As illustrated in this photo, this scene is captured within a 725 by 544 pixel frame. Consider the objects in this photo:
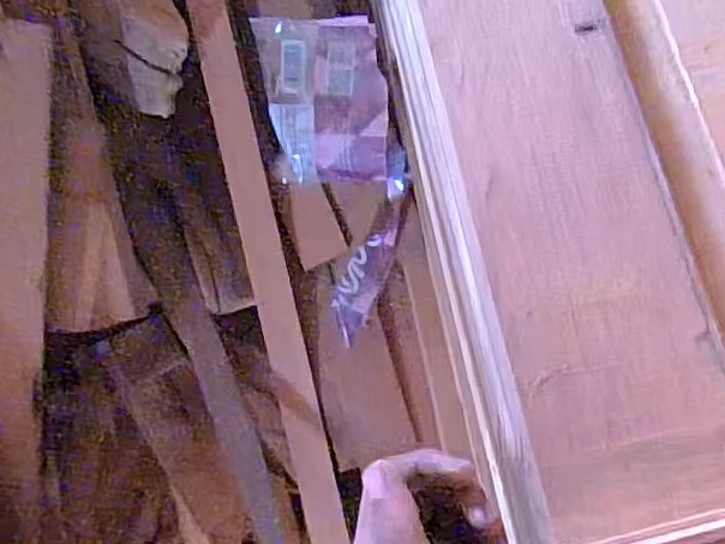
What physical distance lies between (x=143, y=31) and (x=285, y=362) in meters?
0.314

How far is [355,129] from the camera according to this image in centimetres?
58.3

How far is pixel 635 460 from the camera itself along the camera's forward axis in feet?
1.105

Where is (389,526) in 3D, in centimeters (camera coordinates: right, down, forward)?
(1.1, 10.3, 27.9)

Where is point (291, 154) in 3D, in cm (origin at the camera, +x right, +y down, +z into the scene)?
(-6.1, -10.2, 59.8)

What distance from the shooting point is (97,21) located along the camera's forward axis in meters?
0.588

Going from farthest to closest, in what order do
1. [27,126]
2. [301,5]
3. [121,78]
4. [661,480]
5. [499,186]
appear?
[301,5]
[121,78]
[27,126]
[499,186]
[661,480]

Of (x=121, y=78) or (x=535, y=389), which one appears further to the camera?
(x=121, y=78)

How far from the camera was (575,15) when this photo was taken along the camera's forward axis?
0.419 metres

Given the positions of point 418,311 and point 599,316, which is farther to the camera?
point 418,311

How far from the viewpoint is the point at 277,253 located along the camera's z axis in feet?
2.027

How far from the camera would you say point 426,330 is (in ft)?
2.023

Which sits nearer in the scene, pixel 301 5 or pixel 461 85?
pixel 461 85

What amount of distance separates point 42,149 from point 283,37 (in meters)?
0.211

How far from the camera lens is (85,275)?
580 millimetres

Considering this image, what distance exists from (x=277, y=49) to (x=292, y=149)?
0.272 ft

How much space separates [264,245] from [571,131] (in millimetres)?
310

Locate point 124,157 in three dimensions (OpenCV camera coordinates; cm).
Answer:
(-20.6, -9.9, 60.7)

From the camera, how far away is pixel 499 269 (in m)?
0.370

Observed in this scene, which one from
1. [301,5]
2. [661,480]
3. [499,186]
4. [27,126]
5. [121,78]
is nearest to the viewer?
[661,480]

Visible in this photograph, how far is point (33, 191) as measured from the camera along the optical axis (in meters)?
0.547

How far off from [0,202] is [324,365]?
0.945 feet

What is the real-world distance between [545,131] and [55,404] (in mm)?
426
